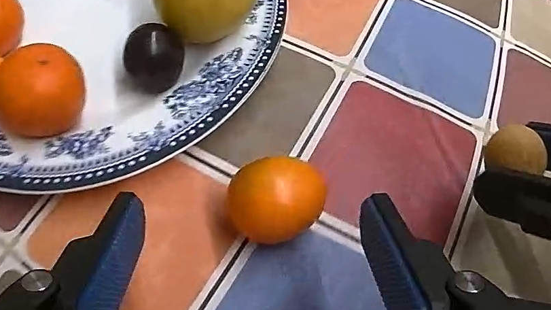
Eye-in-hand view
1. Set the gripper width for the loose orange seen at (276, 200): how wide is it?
3.4 cm
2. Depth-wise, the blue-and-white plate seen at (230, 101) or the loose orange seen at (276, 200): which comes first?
the loose orange
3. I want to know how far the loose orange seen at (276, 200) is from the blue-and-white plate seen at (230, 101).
5.1 cm
